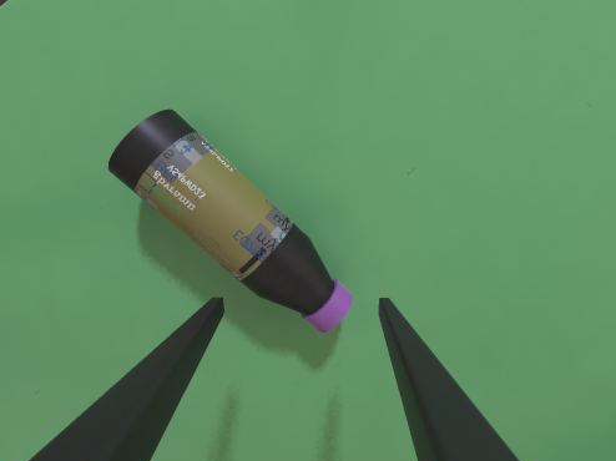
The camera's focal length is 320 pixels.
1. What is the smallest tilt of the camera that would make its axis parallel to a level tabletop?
75 degrees
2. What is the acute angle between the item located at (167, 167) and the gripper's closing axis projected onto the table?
45 degrees
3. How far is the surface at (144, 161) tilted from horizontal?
1 degree
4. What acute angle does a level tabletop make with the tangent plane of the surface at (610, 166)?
0 degrees
